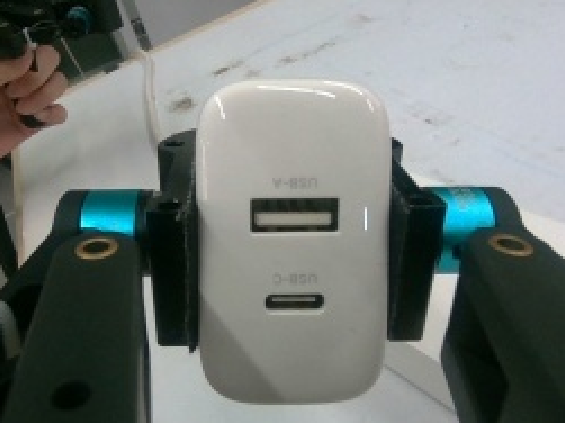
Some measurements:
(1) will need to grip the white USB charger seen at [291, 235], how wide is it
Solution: Looks like 3.3 centimeters.
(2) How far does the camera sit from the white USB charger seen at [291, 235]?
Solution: It's about 8.9 centimeters away.
